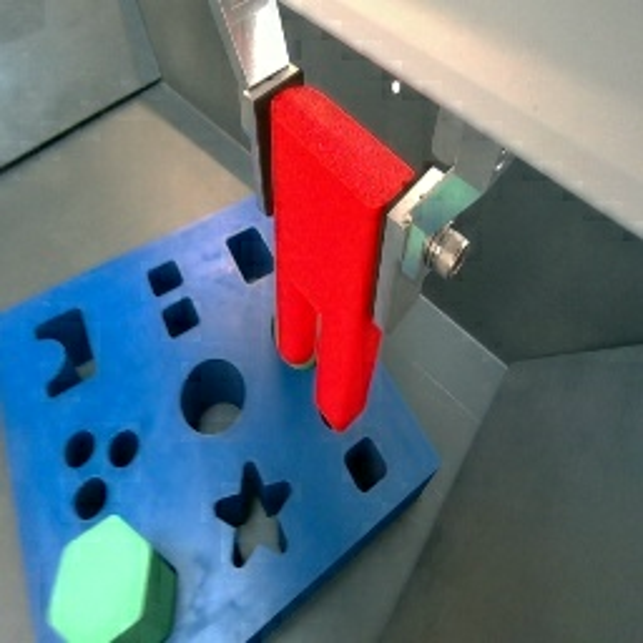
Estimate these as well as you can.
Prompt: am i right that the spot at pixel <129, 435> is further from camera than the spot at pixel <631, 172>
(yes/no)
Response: yes

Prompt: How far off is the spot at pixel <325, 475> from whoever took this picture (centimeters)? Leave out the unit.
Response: 24.1

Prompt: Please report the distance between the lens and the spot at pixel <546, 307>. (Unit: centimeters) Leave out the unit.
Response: 30.9

